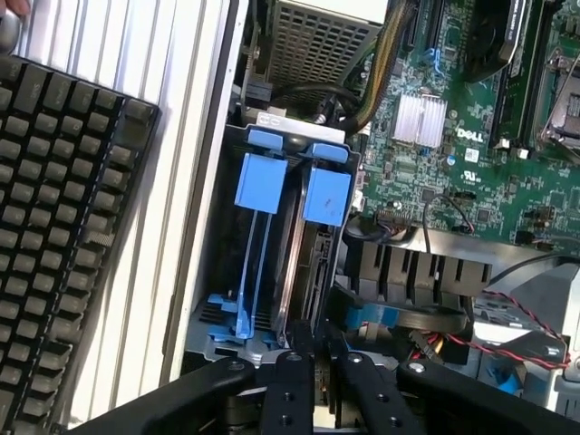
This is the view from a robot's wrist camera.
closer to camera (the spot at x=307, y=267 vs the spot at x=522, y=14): spot at x=307, y=267
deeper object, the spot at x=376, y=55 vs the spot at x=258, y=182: spot at x=376, y=55
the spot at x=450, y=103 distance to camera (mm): 330
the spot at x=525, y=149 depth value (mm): 321
